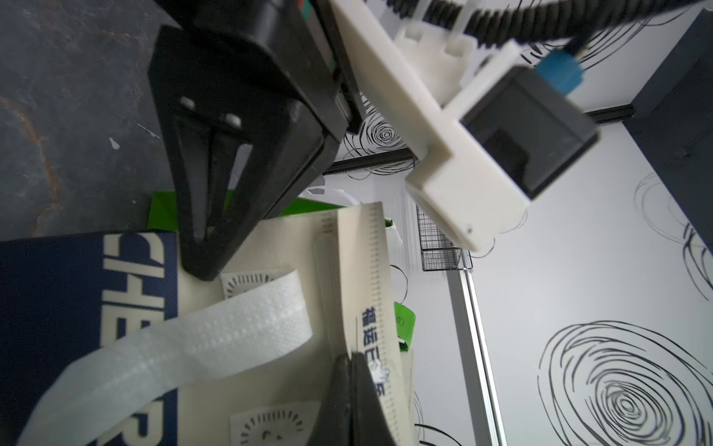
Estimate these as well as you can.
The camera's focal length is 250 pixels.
Q: how far away is point [64, 313] from the camera in this shot
A: 73 cm
B: 9 cm
C: 37 cm
D: 18 cm
A: B
Q: How far into the scene is point [286, 31], counting from the camera?
A: 11 cm
B: 20 cm
C: 3 cm
D: 6 cm
A: D
Q: Guess how far point [67, 423] is from the lens.
A: 18 cm
B: 8 cm
A: B
Q: What's the z-distance of point [391, 363] from the camera?
A: 14 cm
B: 5 cm
C: 10 cm
D: 7 cm
A: C
Q: what depth is point [618, 429] at
A: 25 cm
B: 35 cm
C: 50 cm
A: C
